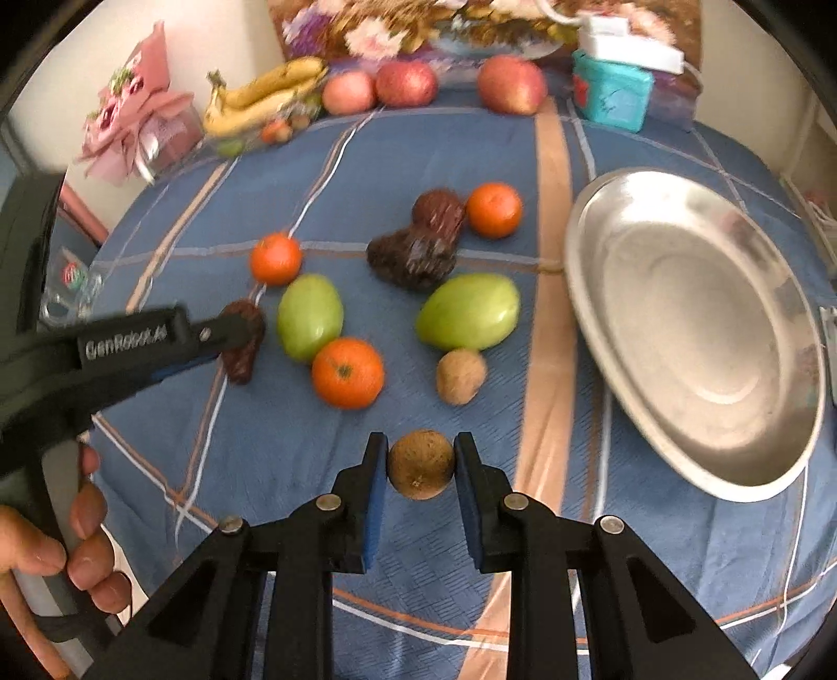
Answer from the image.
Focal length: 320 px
(1) First claim: the wrinkled date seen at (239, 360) is not nearer the camera than the small brown fruit seen at (419, 461). Second claim: the small brown fruit seen at (419, 461) is not nearer the camera than the wrinkled date. Which is mistaken, the first claim or the second claim?
Solution: The second claim
(2) Which word wrongly describes where the small brown fruit seen at (419, 461) is relative to the wrinkled date, left or right?
Solution: Left
(3) If a depth image from this camera shows near things brighter, would the small brown fruit seen at (419, 461) appear darker than the wrinkled date?
Solution: No
(4) If a horizontal line sweeps down the photo from its top edge, which would it touch first, the green fruit seen at (475, 310) or the small brown fruit seen at (419, 461)?
Solution: The green fruit
(5) Suppose a calibration error shifted a marker from the green fruit seen at (475, 310) to the wrinkled date. In which direction is the shift, left or right?
Solution: Left
